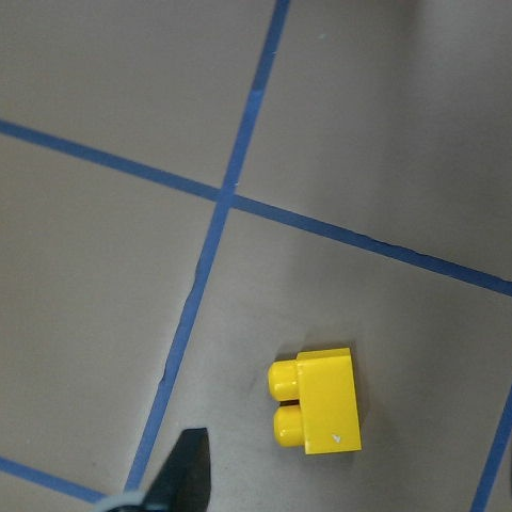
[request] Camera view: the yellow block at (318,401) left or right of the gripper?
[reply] left
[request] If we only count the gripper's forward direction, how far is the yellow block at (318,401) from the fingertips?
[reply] about 161 mm
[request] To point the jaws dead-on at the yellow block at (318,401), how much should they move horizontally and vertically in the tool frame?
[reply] 19 mm left, 56 mm down
